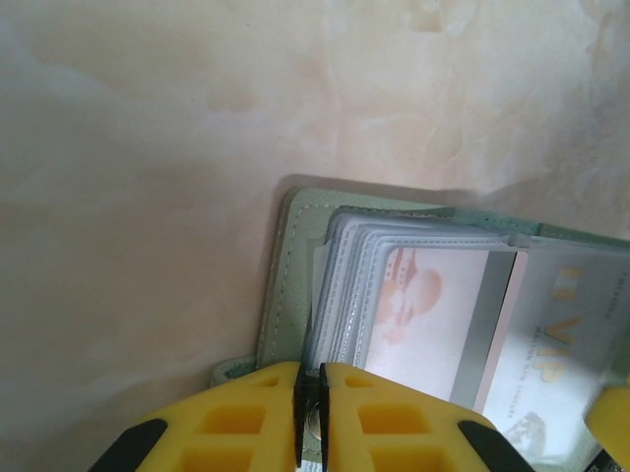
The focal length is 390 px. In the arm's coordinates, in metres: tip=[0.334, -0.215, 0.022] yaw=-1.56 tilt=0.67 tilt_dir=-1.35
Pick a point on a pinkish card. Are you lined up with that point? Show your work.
Pinkish card: pixel (433, 315)
Where the gripper would land, going straight down: (311, 380)
Error right in the picture ~ 0.037 m
Error up in the picture ~ 0.009 m
Picture right, in the arm's axes = (cos(yaw), sin(yaw)) = (cos(-1.56), sin(-1.56)) = (0.011, -1.000)
Picture up, in the arm's axes = (-sin(yaw), cos(yaw)) = (1.000, 0.011)
Move = error right * picture right + error up * picture up = 0.037 * (0.011, -1.000) + 0.009 * (1.000, 0.011) = (0.009, -0.037) m
Target = tip + move = (0.334, -0.215) + (0.009, -0.037) = (0.343, -0.252) m
Distance to move = sqrt(0.009**2 + (-0.037)**2) = 0.038 m
Lined up (within 0.02 m)? 0.038 >= 0.02, so no
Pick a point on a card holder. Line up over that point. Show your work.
Card holder: pixel (286, 285)
Where the gripper would land, going straight down: (311, 380)
Error right in the picture ~ -0.004 m
Error up in the picture ~ 0.024 m
Picture right, in the arm's axes = (cos(yaw), sin(yaw)) = (cos(-1.56), sin(-1.56)) = (0.011, -1.000)
Picture up, in the arm's axes = (-sin(yaw), cos(yaw)) = (1.000, 0.011)
Move = error right * picture right + error up * picture up = -0.004 * (0.011, -1.000) + 0.024 * (1.000, 0.011) = (0.024, 0.004) m
Target = tip + move = (0.334, -0.215) + (0.024, 0.004) = (0.358, -0.211) m
Distance to move = sqrt(0.024**2 + 0.004**2) = 0.024 m
Lined up already (within 0.02 m)? 0.024 >= 0.02, so no
